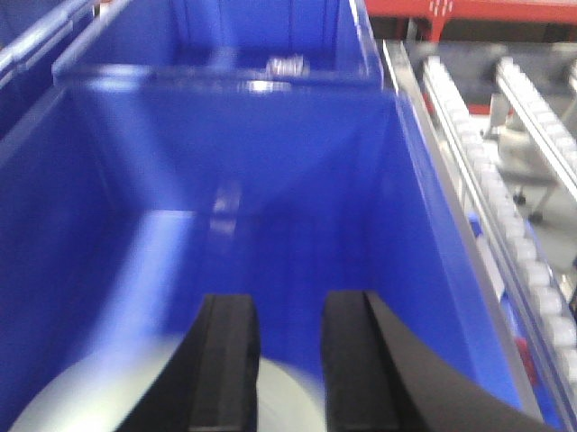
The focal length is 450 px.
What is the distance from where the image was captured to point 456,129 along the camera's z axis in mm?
764

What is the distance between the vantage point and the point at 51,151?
1.369 ft

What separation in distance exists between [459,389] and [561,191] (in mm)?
720

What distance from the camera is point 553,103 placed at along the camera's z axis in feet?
3.196

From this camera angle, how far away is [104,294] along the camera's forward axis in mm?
466

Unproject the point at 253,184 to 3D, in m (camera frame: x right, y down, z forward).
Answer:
(-0.040, -0.021, 0.527)

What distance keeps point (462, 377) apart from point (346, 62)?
2.179ft

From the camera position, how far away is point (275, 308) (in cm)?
46.0

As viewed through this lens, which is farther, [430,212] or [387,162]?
[387,162]

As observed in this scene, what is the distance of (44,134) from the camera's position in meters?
0.408

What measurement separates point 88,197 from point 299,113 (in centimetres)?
24.5

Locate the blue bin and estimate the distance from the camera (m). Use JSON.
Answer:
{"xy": [424, 234], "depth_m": 0.328}

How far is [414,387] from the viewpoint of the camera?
0.074 meters

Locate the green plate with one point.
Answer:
[136, 396]

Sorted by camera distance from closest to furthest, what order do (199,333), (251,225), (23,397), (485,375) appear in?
(199,333) → (485,375) → (23,397) → (251,225)

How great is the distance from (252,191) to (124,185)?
0.501 feet

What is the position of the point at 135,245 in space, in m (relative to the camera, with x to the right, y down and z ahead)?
(-0.177, 0.051, 0.522)

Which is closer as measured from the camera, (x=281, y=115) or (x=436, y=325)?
(x=436, y=325)

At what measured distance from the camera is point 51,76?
1.603ft
